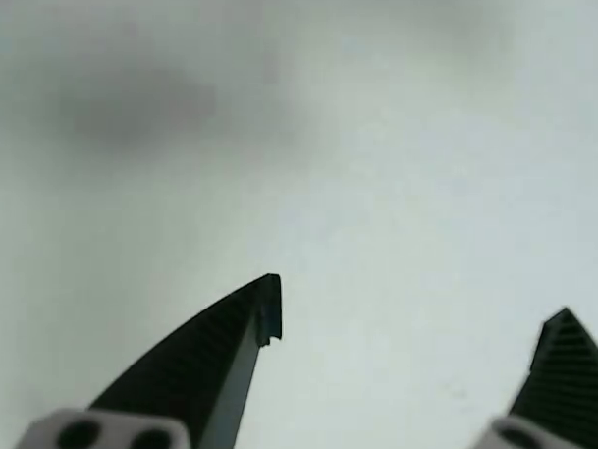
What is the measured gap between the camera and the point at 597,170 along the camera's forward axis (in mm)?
188

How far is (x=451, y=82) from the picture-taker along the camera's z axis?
0.172 m

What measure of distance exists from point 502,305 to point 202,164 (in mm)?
151

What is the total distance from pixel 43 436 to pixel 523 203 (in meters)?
0.187

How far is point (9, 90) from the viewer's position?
0.538 ft

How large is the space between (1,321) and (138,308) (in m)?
0.063

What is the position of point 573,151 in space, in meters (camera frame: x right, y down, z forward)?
(0.112, -0.030, 0.185)

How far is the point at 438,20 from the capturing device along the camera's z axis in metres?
0.164

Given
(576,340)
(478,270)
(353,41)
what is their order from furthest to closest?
(478,270)
(353,41)
(576,340)

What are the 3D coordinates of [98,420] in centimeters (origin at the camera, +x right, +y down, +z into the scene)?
(-3.3, 3.2, 7.3)

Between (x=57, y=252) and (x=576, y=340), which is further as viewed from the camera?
(x=57, y=252)

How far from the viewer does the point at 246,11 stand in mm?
159

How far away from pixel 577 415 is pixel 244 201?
136 mm

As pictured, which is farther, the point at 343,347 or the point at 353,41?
the point at 343,347

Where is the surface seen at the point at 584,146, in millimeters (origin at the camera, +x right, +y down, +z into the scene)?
(116, -32, 184)

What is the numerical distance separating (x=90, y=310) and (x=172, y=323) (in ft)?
0.121

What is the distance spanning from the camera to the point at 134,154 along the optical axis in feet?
0.578

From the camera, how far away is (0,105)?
0.544 ft

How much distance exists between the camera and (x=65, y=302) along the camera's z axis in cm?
20.0

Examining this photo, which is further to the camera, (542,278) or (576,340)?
(542,278)

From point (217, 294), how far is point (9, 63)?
4.78 inches

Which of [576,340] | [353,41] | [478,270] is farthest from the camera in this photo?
[478,270]

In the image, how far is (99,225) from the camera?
18.7 centimetres
